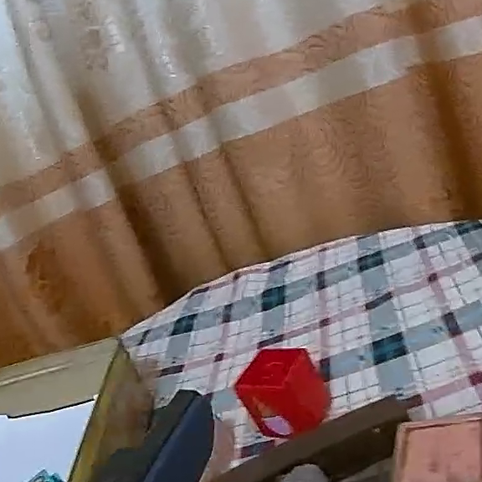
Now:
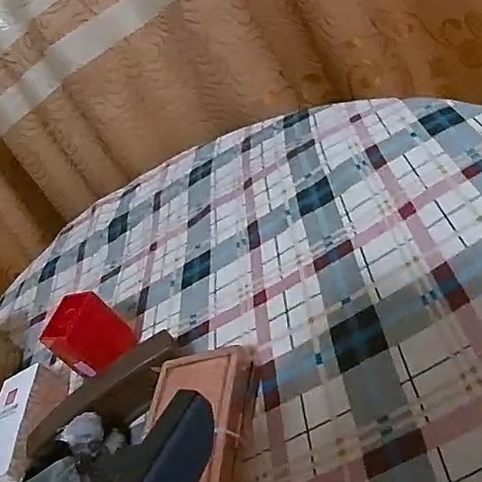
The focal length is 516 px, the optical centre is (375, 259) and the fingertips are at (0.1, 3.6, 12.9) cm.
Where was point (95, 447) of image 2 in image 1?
out of view
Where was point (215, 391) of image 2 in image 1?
[473, 450]
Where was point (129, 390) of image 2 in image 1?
[350, 447]
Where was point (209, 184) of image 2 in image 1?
[385, 273]
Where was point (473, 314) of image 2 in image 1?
out of view
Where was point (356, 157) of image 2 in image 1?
out of view
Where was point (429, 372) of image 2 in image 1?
out of view
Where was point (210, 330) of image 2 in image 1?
[424, 402]
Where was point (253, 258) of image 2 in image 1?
[457, 344]
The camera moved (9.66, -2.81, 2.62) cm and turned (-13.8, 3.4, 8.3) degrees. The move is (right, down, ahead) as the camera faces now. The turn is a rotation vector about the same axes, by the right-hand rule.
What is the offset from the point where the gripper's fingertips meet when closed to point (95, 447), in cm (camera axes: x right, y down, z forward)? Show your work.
Match in image 1: out of view, so can't triangulate
Depth ≈ 18.3 cm
Right of the camera ≈ -11.8 cm
Down from the camera ≈ 7.9 cm
Offset = (right, down, depth) - fingertips = (-11.8, 7.9, 18.3) - (0.1, 3.6, 12.9) = (-11.9, 4.3, 5.4) cm
Between the fingers? no
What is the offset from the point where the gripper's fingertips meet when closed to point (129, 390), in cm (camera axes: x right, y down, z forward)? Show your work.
Match in image 1: (350, 447)
Lens distortion: too large to triangulate
Depth ≈ 20.8 cm
Right of the camera ≈ -11.1 cm
Down from the camera ≈ 5.9 cm
Offset = (right, down, depth) - fingertips = (-11.1, 5.9, 20.8) - (0.1, 3.6, 12.9) = (-11.2, 2.3, 7.9) cm
Between the fingers? no
